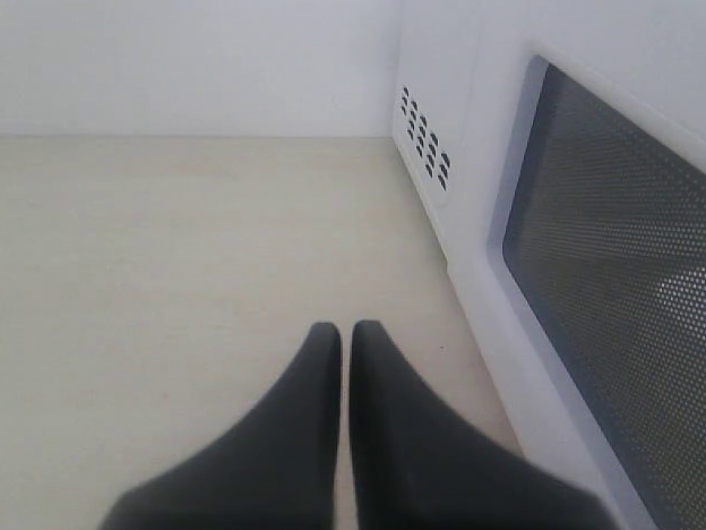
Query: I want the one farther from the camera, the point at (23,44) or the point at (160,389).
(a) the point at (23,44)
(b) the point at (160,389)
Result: a
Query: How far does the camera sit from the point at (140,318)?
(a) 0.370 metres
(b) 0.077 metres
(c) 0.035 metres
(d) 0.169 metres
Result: a
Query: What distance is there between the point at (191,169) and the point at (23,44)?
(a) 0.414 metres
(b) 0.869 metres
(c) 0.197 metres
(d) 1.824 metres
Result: c
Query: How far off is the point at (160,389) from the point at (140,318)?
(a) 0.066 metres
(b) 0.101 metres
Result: a
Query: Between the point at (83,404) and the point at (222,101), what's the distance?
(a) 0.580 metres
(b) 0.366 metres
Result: b
